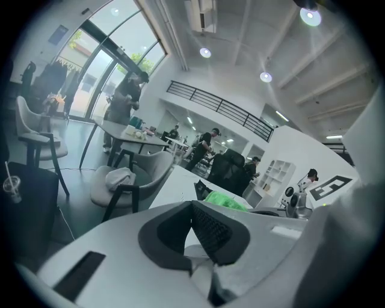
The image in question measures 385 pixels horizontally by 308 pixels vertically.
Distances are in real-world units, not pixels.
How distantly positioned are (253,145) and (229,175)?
361.3 centimetres

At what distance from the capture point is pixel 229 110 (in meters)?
3.826

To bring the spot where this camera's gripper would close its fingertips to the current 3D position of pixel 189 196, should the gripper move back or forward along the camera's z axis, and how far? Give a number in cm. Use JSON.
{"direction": "forward", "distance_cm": 27.7}

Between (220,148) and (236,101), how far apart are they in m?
3.087

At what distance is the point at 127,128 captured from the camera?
2.762 ft

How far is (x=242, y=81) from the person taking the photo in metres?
3.605

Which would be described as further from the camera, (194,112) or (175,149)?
(194,112)

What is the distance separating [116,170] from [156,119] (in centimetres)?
509.8

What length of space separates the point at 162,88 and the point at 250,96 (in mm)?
4489

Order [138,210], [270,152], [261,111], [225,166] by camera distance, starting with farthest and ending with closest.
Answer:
[261,111] > [270,152] > [225,166] > [138,210]

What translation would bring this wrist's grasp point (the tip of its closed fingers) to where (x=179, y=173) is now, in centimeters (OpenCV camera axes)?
(-8.7, 5.9, 46.1)

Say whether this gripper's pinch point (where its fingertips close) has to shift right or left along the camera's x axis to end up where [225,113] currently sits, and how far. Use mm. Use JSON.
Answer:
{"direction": "right", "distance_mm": 1620}

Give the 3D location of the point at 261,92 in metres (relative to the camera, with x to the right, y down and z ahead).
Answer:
(3.684, -3.299, 3.470)

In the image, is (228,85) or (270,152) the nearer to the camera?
(270,152)

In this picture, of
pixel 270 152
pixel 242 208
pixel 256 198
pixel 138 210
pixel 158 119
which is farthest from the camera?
pixel 158 119

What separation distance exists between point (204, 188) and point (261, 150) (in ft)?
16.097

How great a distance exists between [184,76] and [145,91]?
2409mm

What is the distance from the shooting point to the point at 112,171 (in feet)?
1.668

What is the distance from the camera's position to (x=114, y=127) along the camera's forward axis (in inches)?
31.84

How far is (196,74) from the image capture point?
397.2 centimetres

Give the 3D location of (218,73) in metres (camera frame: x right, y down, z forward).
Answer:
(1.450, -4.388, 3.754)

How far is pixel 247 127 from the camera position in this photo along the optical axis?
376.4 centimetres

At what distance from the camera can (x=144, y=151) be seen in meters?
2.772

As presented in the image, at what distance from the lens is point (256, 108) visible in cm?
365.2

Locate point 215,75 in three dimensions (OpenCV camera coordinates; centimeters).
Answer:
(127.9, -422.1, 380.2)

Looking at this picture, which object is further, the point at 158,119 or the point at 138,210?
the point at 158,119

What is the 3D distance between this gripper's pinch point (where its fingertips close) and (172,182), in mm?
341
